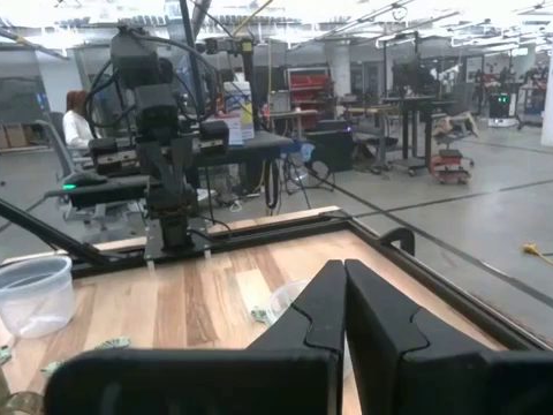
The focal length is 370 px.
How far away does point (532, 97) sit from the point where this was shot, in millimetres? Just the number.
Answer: 5041
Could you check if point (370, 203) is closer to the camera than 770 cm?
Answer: yes
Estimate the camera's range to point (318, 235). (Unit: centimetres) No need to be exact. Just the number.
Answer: 80
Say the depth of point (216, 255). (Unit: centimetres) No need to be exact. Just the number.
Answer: 76
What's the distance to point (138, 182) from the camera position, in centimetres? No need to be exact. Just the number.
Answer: 116
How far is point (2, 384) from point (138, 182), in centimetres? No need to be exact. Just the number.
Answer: 90
